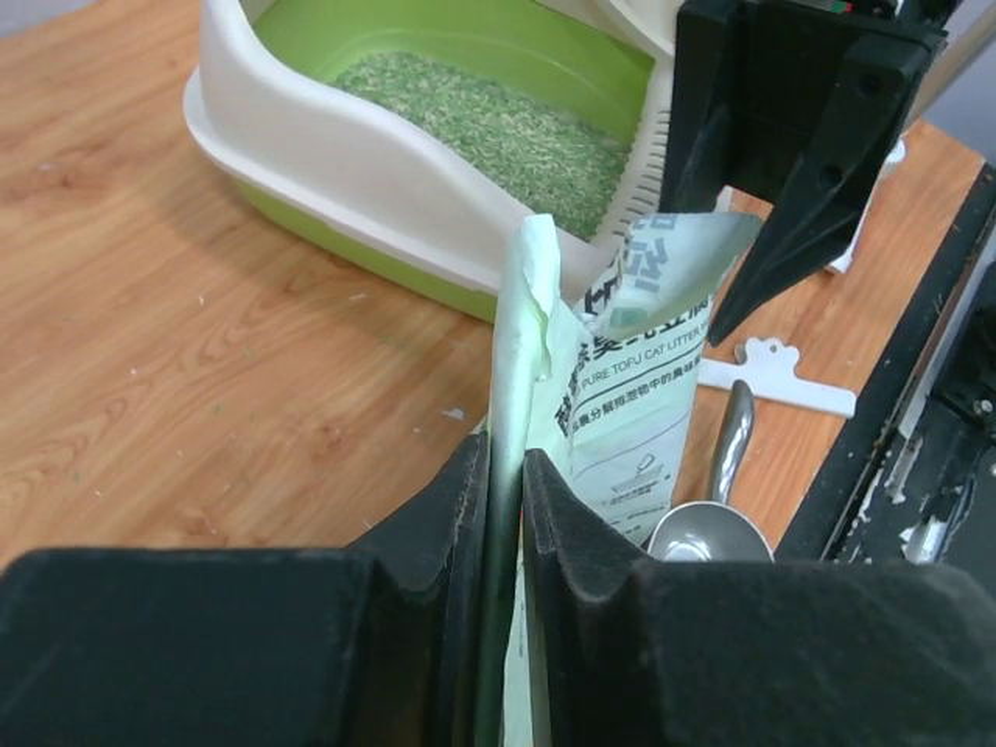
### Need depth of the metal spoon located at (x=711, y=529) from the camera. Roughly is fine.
384mm

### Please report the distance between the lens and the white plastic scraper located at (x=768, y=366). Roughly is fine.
462mm

